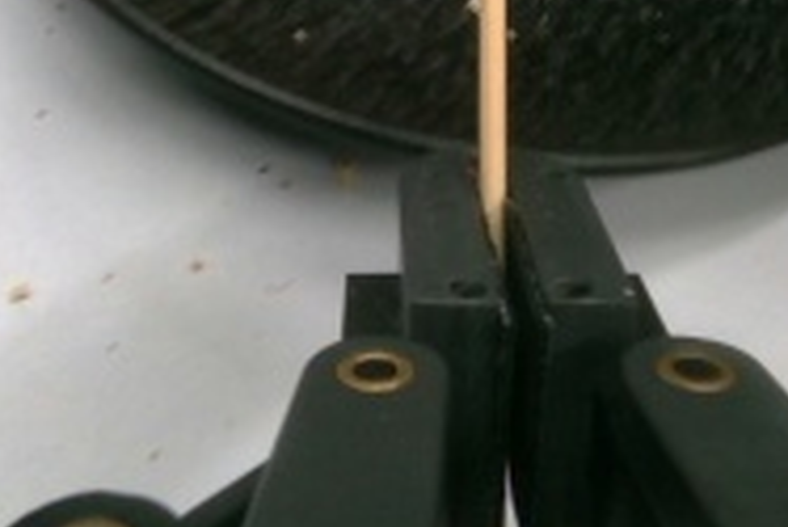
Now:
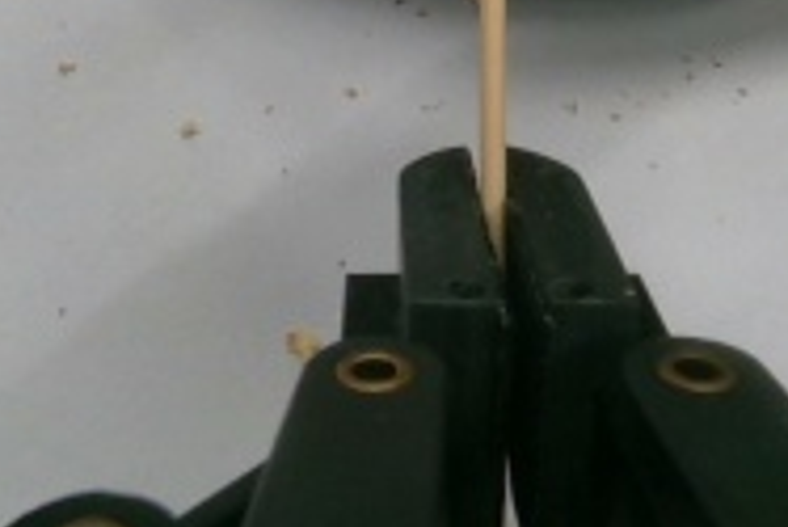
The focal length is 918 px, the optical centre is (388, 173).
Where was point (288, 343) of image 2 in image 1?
out of view
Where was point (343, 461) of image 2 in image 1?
on the gripper
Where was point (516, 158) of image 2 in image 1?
on the gripper
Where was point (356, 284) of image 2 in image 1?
on the gripper
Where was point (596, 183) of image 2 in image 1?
hidden
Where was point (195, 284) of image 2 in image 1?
out of view
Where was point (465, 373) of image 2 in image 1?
on the gripper
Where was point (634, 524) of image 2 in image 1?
on the gripper
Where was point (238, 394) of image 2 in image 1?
out of view
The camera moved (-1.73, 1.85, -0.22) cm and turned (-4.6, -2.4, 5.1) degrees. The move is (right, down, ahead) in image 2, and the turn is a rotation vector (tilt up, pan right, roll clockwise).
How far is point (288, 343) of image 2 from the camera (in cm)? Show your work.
In image 1: out of view, so can't triangulate
Depth by eye ≈ 12.8 cm
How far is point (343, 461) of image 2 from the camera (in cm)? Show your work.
In image 1: it moves with the camera, so can't triangulate
Depth by eye ≈ 6.2 cm
